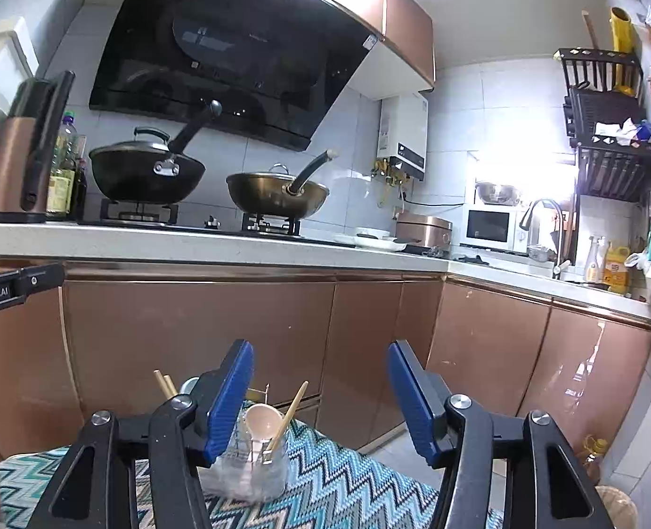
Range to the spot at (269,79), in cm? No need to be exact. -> 82 cm, roughly.
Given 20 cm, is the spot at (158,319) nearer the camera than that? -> No.
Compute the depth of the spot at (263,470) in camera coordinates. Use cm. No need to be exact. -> I'd estimate 28 cm.
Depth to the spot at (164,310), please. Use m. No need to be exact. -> The camera is 0.42 m from the spot at (164,310).
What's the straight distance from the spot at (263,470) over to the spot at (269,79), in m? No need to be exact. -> Straight line: 1.03 m.
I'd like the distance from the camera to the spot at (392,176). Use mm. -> It's about 1596 mm away.
